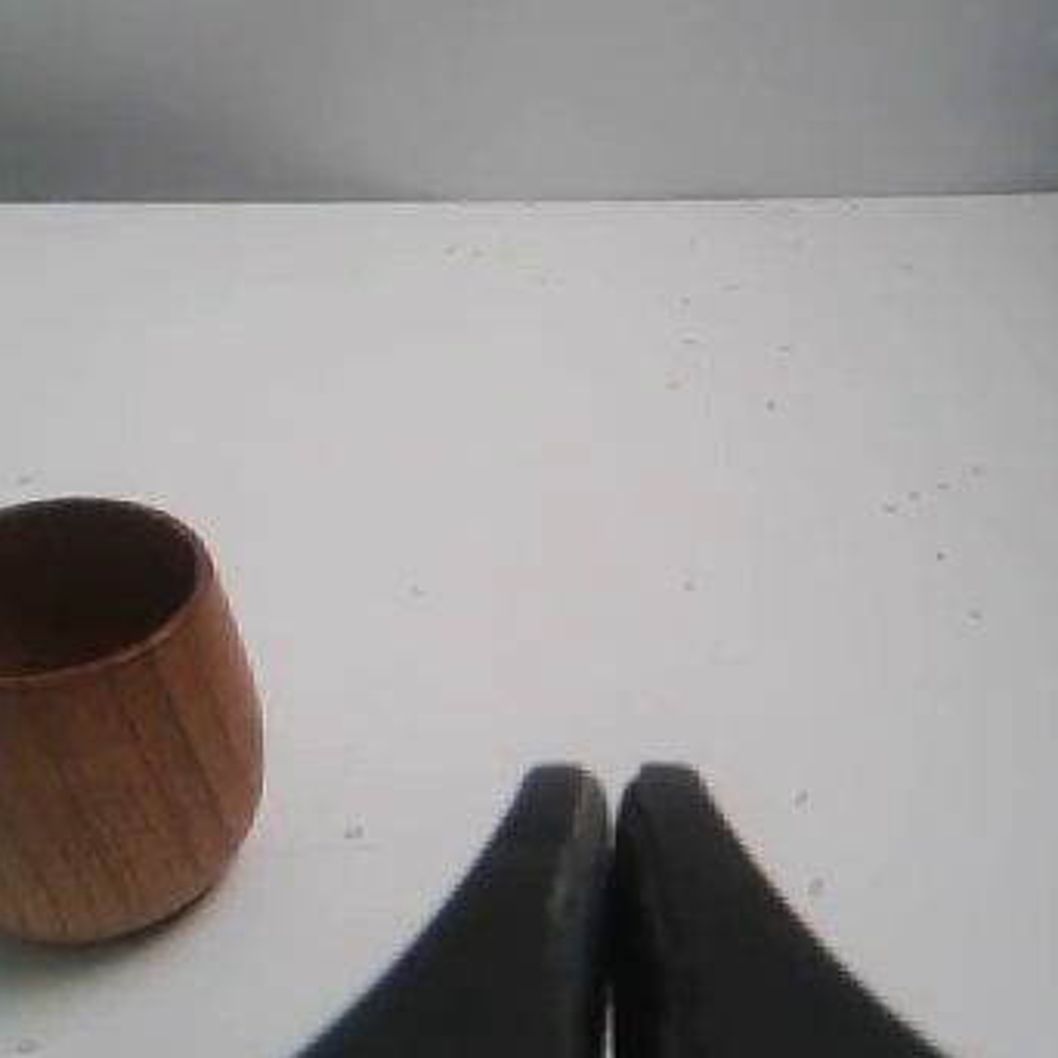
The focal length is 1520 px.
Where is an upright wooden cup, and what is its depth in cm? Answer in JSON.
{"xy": [69, 731], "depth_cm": 29.5}
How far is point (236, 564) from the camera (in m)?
0.455
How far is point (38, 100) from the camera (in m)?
0.695
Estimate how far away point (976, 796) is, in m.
0.378
